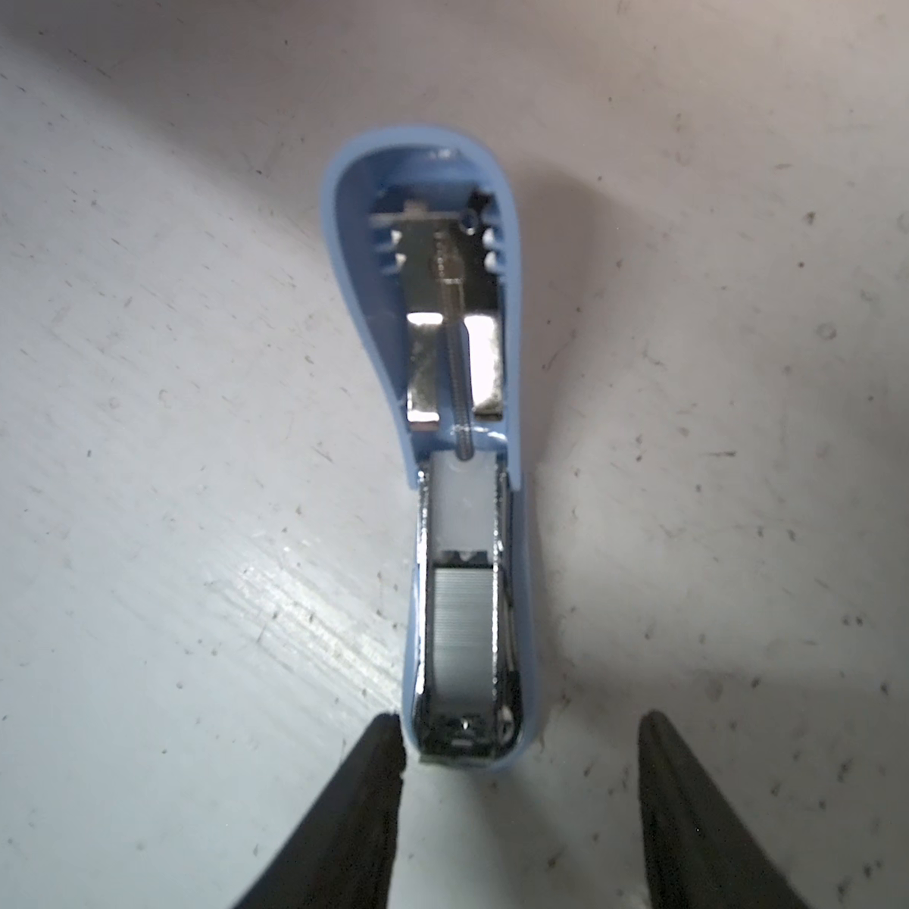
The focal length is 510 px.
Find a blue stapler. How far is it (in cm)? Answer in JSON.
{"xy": [419, 213], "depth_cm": 7.1}
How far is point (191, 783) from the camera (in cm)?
11.5
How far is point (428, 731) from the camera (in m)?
0.10
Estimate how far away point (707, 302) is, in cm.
11.4
